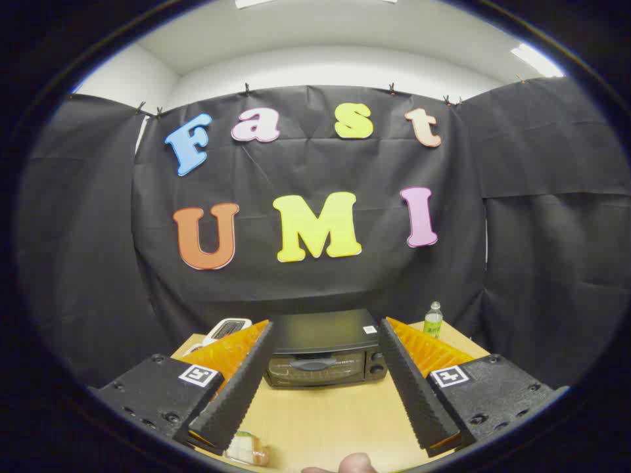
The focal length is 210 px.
- Length of the straight line joining the spot at pixel 405,191 and the horizontal handle bar at 314,364 (cm)? Return JSON.
- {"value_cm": 84.7}
- The spot at pixel 173,343: more than 46 cm from the lens or not? Return JSON.
- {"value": true}
- Let me know the depth of the small screen at 227,328. In cm, please. Return JSON.
- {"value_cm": 59.1}
